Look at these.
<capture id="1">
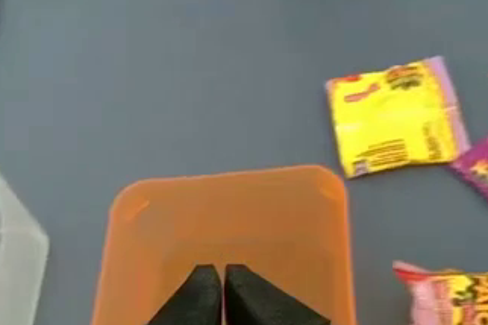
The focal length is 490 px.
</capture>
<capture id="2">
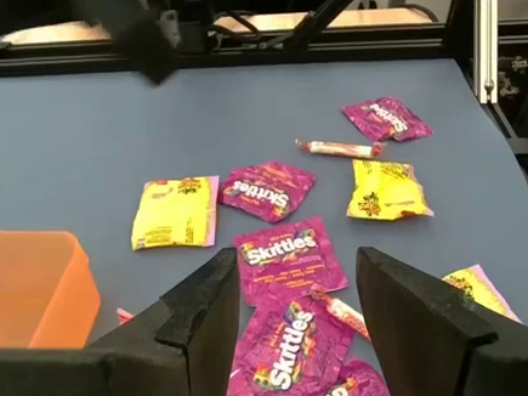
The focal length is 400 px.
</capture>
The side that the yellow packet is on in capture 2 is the left.
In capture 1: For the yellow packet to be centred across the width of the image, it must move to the left.
